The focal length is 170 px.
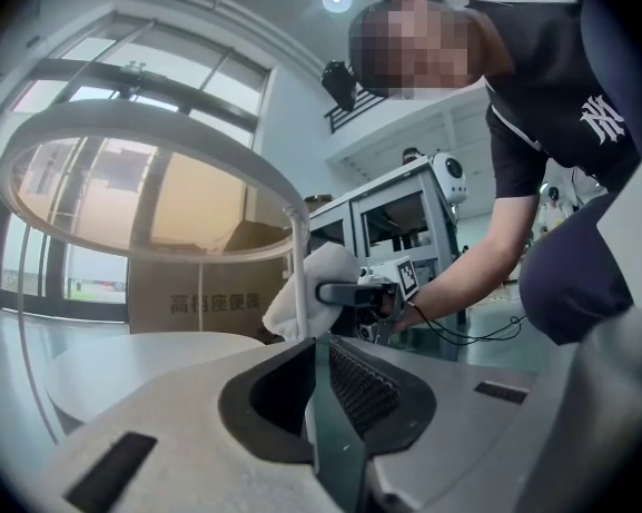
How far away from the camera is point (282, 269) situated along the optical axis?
0.959 metres

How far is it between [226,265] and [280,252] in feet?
1.343

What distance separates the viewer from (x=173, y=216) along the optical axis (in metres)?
1.305

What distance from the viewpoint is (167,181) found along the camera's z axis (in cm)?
126.0

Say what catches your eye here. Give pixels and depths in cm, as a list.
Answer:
- leg (298,263): 21.5 cm
- cloth (329,266): 23.6 cm

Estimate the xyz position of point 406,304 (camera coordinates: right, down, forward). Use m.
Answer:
(0.149, 0.083, 0.270)

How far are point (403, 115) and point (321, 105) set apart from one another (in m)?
2.213

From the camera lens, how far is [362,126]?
86.51 inches

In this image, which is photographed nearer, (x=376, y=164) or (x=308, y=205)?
(x=308, y=205)

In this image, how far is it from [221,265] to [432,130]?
350.8 centimetres

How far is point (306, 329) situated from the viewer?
206 millimetres

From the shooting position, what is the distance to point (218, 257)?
557 millimetres

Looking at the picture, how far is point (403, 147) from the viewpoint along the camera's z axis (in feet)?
8.654

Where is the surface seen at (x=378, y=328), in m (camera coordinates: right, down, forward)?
(0.097, 0.121, 0.262)

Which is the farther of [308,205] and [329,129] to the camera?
[329,129]

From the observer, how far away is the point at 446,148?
245.9 centimetres

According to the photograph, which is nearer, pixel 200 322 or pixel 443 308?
pixel 443 308

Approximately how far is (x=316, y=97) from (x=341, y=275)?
4.530m
